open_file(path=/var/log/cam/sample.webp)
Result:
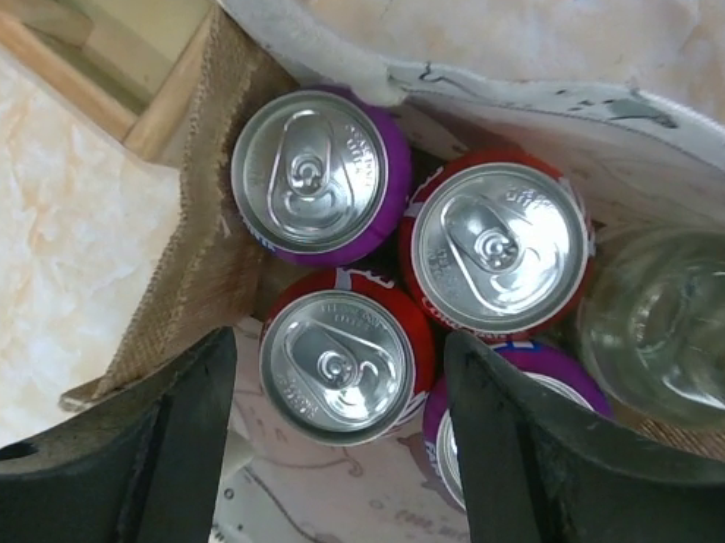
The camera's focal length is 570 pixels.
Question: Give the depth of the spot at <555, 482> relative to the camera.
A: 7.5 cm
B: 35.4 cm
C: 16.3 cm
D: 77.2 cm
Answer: A

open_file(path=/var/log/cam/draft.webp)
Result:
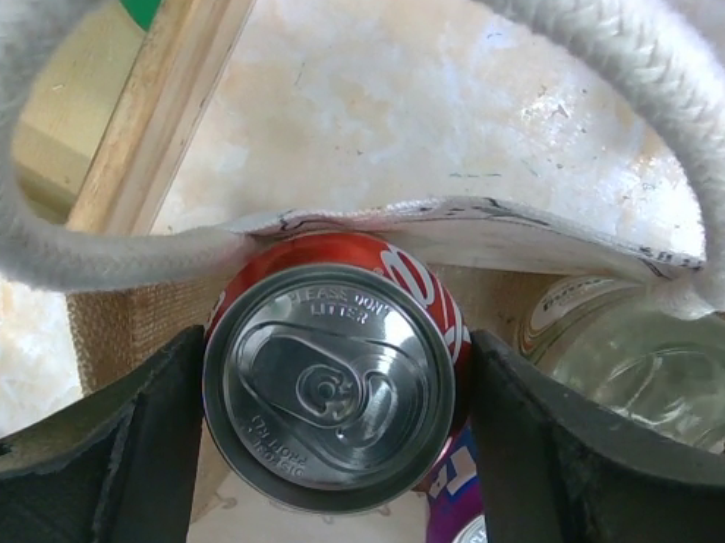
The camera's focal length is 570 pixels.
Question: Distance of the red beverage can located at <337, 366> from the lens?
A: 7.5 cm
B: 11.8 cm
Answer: B

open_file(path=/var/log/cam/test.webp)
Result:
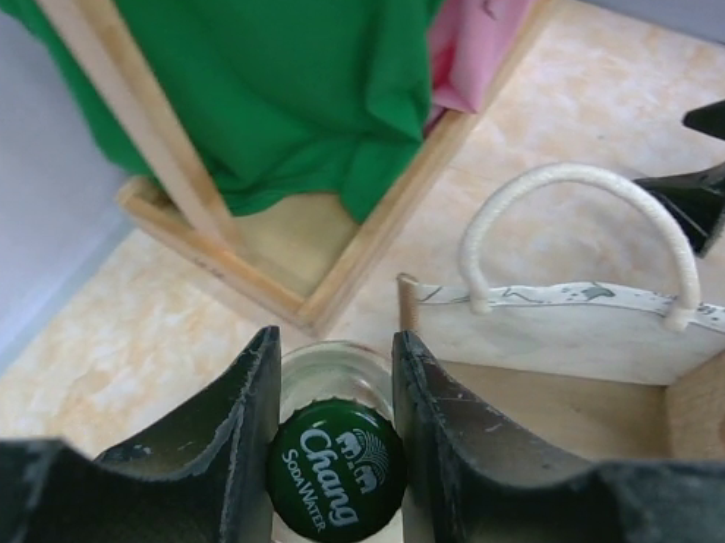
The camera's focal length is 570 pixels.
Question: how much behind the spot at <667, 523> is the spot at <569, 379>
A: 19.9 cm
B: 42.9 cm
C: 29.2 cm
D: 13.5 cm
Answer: B

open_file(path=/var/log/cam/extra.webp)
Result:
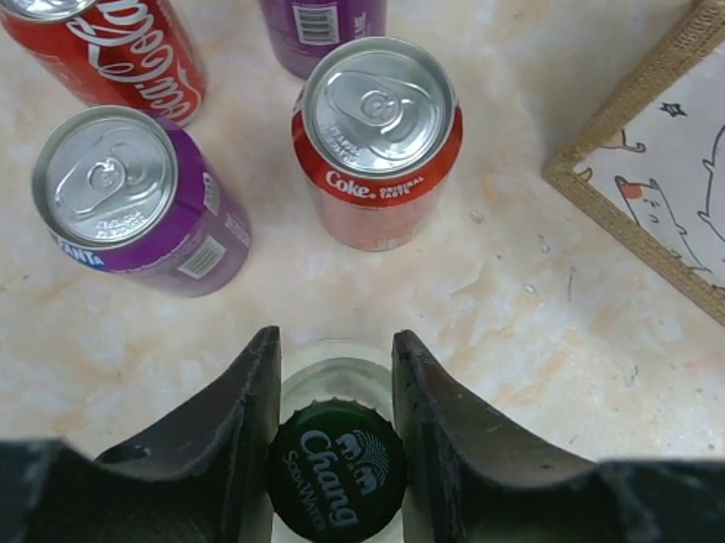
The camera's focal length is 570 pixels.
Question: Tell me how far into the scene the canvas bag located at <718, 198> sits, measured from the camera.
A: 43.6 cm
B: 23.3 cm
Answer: B

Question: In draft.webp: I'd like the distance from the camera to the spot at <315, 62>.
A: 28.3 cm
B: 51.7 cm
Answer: A

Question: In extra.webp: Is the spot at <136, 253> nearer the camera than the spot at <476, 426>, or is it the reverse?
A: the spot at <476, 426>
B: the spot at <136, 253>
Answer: A

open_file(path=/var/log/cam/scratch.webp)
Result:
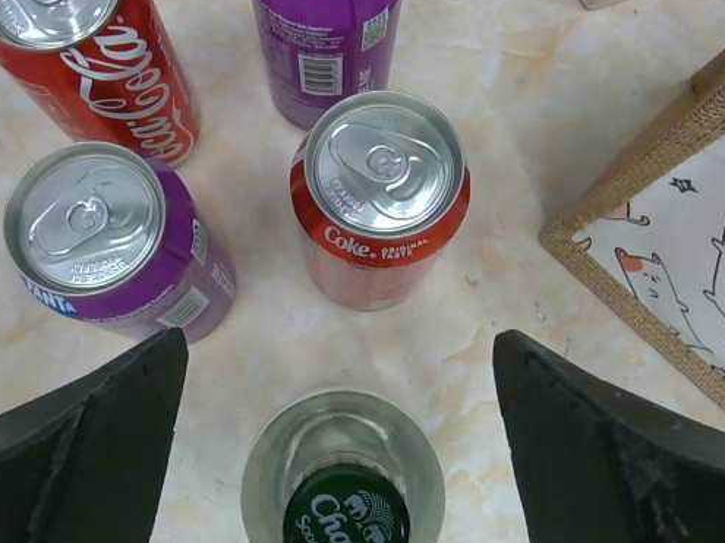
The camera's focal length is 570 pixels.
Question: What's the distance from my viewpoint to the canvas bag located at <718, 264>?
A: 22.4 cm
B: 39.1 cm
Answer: A

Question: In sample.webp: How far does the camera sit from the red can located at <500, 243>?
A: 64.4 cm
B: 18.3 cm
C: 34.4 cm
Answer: B

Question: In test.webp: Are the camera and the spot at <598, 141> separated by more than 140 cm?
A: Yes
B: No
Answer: B

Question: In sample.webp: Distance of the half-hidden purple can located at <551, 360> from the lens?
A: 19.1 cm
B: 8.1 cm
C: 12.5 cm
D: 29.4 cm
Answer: A

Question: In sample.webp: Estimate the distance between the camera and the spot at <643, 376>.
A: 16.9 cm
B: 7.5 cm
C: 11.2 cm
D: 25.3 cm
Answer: A

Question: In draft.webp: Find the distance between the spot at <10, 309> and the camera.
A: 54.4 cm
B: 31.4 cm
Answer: B

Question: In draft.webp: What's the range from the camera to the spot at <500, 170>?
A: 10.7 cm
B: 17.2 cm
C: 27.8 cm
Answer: C

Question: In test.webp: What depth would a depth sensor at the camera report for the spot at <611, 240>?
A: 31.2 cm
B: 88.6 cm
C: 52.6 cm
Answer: C

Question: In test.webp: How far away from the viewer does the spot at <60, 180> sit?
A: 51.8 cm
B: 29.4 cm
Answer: A

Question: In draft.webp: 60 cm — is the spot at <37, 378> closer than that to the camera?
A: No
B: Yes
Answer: B

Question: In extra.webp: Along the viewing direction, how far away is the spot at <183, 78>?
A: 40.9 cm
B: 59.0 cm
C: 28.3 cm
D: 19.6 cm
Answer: C

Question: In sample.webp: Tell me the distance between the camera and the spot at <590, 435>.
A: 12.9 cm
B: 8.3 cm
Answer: B

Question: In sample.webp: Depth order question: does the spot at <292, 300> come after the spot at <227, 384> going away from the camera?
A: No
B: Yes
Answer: B

